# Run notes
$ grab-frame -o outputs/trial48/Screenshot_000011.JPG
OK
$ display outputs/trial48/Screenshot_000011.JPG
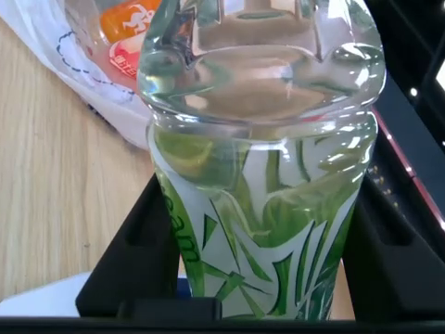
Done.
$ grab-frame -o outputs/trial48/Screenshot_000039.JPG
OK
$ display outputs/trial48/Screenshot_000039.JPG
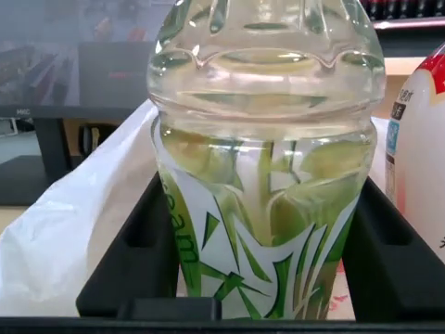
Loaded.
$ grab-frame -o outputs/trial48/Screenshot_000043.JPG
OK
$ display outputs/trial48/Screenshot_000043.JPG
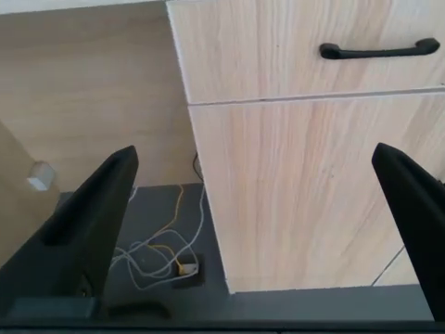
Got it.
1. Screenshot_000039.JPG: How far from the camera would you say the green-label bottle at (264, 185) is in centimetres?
Roughly 7.4 cm
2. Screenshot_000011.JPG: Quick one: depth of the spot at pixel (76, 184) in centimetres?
Roughly 25.6 cm
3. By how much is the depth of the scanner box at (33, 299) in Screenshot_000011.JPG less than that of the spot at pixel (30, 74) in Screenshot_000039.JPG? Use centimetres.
29.6 cm
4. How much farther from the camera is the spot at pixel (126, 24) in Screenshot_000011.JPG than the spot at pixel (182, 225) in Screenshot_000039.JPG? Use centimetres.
29.7 cm
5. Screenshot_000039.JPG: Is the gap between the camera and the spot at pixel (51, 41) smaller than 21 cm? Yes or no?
No
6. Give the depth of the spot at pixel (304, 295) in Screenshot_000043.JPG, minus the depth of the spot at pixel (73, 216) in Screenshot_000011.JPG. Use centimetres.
82.8 cm
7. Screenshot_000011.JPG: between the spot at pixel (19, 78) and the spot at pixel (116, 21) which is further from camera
The spot at pixel (116, 21)
